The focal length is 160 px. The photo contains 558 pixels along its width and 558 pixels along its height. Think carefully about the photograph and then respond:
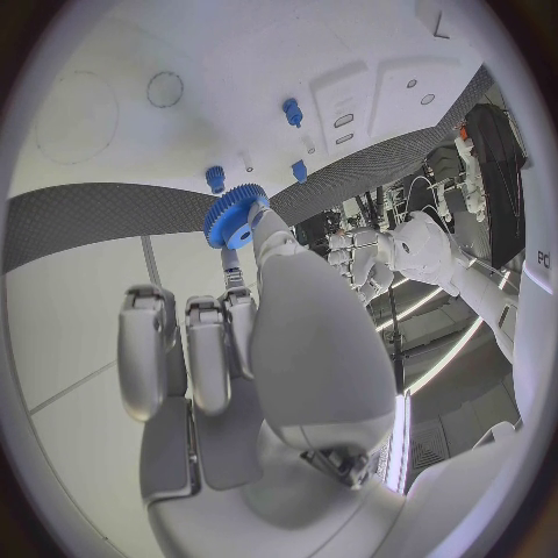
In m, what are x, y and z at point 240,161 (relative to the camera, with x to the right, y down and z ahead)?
(-0.042, -0.115, 0.167)

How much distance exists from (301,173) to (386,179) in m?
0.44

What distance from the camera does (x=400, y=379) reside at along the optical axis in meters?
0.50

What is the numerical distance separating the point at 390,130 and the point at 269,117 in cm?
20.1

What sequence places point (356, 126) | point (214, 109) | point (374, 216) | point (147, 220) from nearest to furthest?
point (214, 109), point (356, 126), point (147, 220), point (374, 216)

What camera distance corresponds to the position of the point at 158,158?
0.342ft

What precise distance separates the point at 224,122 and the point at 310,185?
0.27 meters

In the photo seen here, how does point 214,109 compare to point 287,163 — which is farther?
point 287,163

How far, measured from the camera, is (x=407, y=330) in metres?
3.21

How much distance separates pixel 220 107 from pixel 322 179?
28.4cm

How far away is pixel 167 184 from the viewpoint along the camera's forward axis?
143mm

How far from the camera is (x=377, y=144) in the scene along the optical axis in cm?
20.8

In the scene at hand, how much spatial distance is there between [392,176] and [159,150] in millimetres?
622

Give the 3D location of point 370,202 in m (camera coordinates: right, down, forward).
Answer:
(0.485, -0.310, 0.675)

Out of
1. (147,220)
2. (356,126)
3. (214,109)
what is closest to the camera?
(214,109)

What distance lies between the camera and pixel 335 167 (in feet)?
0.91

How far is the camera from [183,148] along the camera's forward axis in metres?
0.11

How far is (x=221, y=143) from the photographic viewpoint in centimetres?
12.8

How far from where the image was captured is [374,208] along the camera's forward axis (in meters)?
0.66

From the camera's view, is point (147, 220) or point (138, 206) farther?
point (147, 220)

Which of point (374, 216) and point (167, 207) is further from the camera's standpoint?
point (374, 216)

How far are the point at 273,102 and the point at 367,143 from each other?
191mm

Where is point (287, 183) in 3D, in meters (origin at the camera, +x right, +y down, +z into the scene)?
(0.025, -0.145, 0.275)
